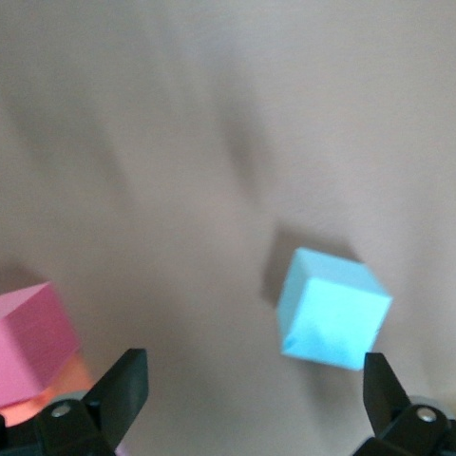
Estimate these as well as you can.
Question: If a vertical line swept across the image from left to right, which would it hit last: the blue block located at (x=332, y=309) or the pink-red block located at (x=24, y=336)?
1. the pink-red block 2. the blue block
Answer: 2

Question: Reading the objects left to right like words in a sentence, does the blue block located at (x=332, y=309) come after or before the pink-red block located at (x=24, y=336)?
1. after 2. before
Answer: 1

